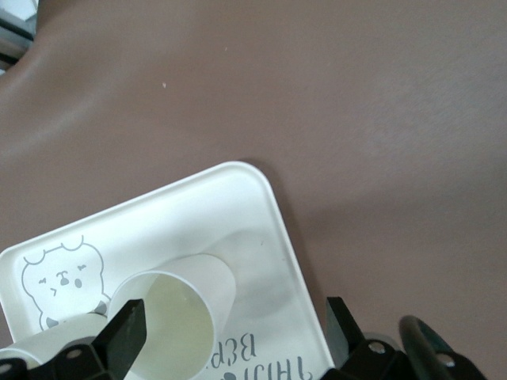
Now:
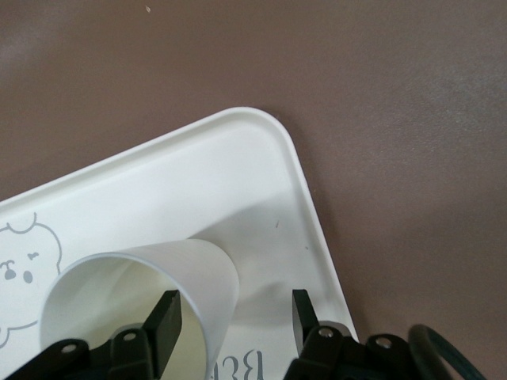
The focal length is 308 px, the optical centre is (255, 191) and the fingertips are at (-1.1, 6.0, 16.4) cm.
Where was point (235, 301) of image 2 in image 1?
[233, 298]
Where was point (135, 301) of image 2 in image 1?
[164, 298]
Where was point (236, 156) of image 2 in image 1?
[230, 195]
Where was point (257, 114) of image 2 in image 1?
[244, 166]
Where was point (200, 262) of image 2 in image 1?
[207, 272]
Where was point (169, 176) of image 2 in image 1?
[181, 209]
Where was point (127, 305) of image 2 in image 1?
[157, 303]
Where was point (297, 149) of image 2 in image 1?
[273, 190]
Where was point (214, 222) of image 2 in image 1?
[215, 242]
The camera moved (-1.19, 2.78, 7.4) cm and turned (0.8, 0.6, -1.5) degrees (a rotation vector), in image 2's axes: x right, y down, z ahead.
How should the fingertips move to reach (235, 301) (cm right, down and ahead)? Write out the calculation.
In image 1: (233, 298)
Lens distortion: small
With the camera's turn undone = (233, 298) rotated by (-0.8, -0.6, 1.5) degrees = (227, 302)
Shift in x = 227 - 235 = -8 px, too small to triangulate
Depth ≈ 18.3 cm
Right of the camera = (x - centre x) · depth / focal length = (235 - 255) · 18.3 / 308 = -1.2 cm
Down from the camera = (y - centre y) · depth / focal length = (301 - 191) · 18.3 / 308 = 6.5 cm
From the fingertips = (right, down, depth) - fingertips = (-1.2, 6.5, 18.3) - (-1.1, 6.0, 16.4) = (-0.1, 0.5, 1.9) cm
Between the fingers? no
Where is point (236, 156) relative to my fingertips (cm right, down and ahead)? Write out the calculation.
In image 1: (230, 195)
Lens distortion: small
With the camera's turn undone = (230, 195) rotated by (-0.8, -0.6, 1.5) degrees = (227, 199)
Shift in y = 199 - 156 = 43 px
Pixels from centre = 199 - 191 = 8 px
Depth = (focal length · move down - pixels from centre · move ahead) / shift = (308 · 2.78 - 8 · 7.4) / 43 = (856.24 - 59.2) / 43 = 797.04 / 43 = 18.5 cm
Right of the camera = (x - centre x) · depth / focal length = (236 - 255) · 18.5 / 308 = -1.1 cm
Down from the camera = (y - centre y) · depth / focal length = (156 - 191) · 18.5 / 308 = -2.1 cm
From the fingertips = (right, down, depth) - fingertips = (-1.1, -2.1, 18.5) - (-1.1, 6.0, 16.4) = (0.0, -8.1, 2.1) cm
Between the fingers? no
